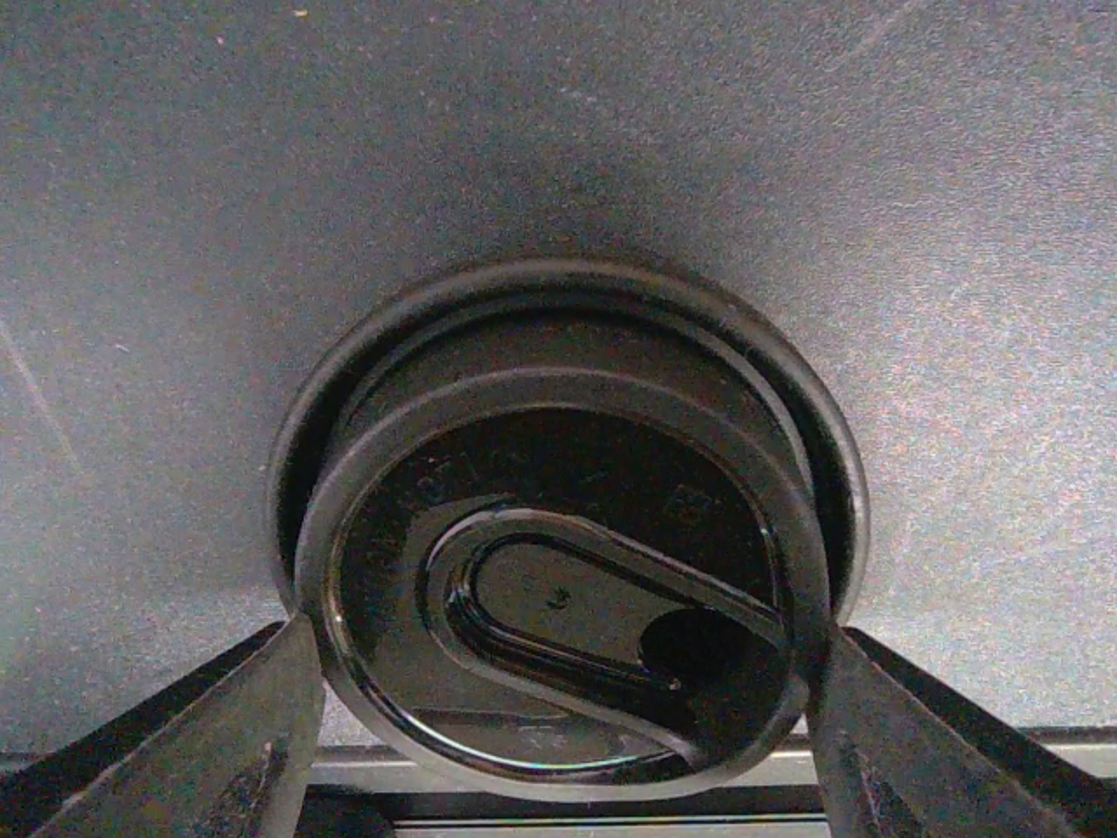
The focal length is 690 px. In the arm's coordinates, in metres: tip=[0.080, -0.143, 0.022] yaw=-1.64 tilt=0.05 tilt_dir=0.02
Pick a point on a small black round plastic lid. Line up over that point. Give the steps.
Small black round plastic lid: pixel (559, 594)
Where the gripper would land: (564, 650)
Error right in the image ≈ -0.001 m
Error up in the image ≈ 0.010 m
Image right, in the arm's axes = (cos(yaw), sin(yaw)) = (cos(-1.64), sin(-1.64)) = (-0.069, -0.998)
Image up, in the arm's axes = (-sin(yaw), cos(yaw)) = (0.998, -0.069)
Move = error right × image right + error up × image up = -0.001 × (-0.069, -0.998) + 0.010 × (0.998, -0.069) = (0.010, 0.000) m
Goal = tip + move = (0.080, -0.143) + (0.010, 0.000) = (0.090, -0.143) m
Distance to move = √(0.010² + 0.000²) = 0.010 m
Lined up before the move (within 0.02 m)? 0.010 < 0.02, so yes
